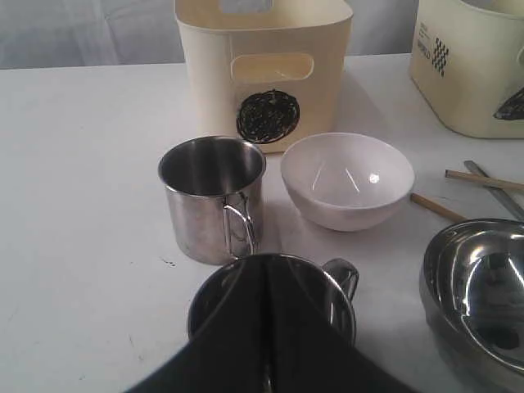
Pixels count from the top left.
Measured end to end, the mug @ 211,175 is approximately 10.5 centimetres.
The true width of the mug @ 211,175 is 7.0 centimetres.
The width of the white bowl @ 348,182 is 10.6 centimetres.
